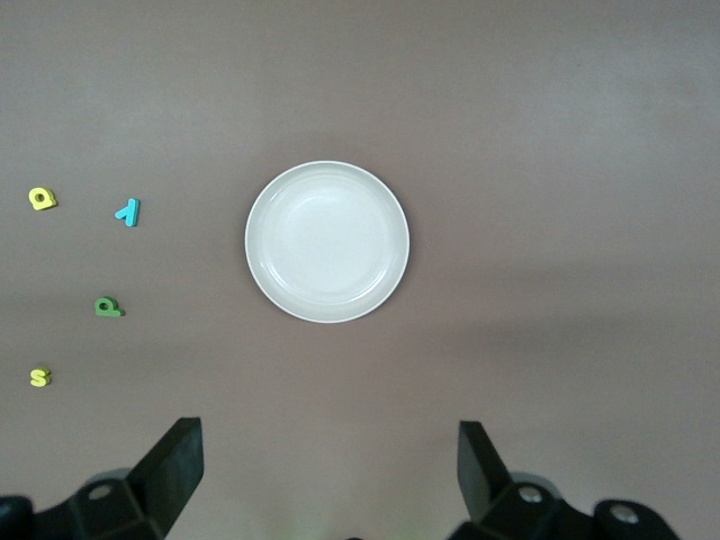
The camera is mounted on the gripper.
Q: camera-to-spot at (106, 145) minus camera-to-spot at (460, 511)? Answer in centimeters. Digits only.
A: -11.7
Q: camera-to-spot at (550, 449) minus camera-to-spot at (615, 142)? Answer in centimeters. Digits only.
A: 8.9
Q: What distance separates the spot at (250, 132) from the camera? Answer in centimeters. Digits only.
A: 52.3
